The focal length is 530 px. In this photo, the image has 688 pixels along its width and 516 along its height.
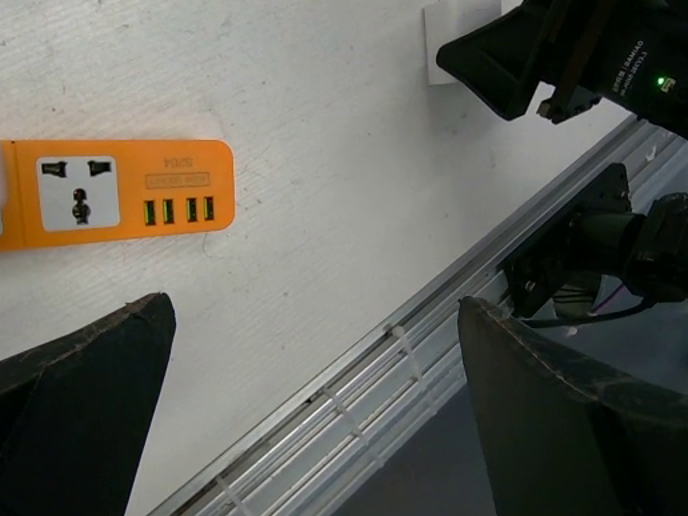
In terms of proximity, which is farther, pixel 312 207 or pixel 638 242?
pixel 638 242

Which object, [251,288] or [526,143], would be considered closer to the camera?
[251,288]

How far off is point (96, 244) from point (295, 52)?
0.165m

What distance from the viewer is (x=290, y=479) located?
1.273ft

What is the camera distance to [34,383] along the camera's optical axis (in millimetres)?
83

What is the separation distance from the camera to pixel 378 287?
400mm

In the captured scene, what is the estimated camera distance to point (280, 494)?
386 mm

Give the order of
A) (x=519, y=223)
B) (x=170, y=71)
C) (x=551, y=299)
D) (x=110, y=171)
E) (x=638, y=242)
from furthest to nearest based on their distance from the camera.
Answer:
(x=551, y=299) > (x=519, y=223) > (x=638, y=242) > (x=170, y=71) > (x=110, y=171)

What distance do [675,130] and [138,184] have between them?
286 millimetres

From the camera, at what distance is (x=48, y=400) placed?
0.087 metres

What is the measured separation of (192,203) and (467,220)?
0.250m

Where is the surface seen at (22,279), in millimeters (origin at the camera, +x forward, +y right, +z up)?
(260, -163, -11)

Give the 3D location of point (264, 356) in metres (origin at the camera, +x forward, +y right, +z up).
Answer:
(0.353, -0.053, -0.066)

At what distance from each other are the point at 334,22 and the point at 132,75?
135 millimetres

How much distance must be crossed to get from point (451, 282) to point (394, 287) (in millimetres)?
66

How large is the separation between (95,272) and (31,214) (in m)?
0.057

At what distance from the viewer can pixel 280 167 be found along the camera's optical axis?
0.333 m

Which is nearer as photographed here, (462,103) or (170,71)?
(170,71)

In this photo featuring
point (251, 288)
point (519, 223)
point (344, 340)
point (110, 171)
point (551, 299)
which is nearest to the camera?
point (110, 171)

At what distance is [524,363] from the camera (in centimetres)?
9.9

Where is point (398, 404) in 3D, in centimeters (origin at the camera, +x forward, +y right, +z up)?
(43.9, 4.5, -12.2)

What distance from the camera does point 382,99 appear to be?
368 millimetres

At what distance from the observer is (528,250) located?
0.493 meters
